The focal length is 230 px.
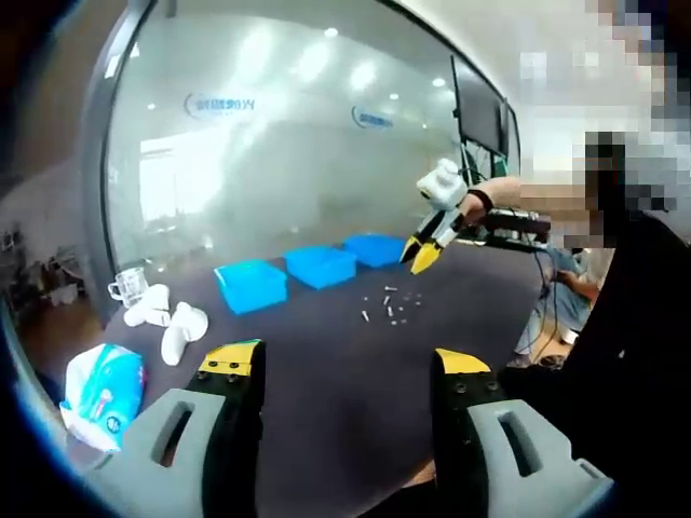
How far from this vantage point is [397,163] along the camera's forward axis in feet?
3.357

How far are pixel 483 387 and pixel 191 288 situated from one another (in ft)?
2.013

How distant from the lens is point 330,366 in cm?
24.4

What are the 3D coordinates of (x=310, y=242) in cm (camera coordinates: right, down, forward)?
(-15.1, -3.2, 82.7)

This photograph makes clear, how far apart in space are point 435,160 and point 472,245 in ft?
2.225

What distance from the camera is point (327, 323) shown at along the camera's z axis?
1.122 feet

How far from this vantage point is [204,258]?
1.985 feet

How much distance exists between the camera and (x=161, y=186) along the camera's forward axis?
1.566ft

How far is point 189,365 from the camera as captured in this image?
0.217 m

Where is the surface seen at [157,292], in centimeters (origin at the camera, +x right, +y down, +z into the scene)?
(-40.5, 8.8, 34.1)

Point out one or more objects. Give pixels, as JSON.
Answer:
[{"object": "tissue pack", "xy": [103, 391]}]

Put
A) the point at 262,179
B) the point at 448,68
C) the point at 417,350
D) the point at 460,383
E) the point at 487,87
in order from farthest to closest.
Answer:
the point at 448,68
the point at 487,87
the point at 262,179
the point at 417,350
the point at 460,383

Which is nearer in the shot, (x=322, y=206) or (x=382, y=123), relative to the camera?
(x=322, y=206)

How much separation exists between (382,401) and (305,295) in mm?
292

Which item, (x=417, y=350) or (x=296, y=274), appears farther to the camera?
(x=296, y=274)

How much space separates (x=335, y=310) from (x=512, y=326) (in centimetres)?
29.4

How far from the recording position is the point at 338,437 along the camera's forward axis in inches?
5.82

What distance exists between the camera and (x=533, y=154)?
7.298 feet
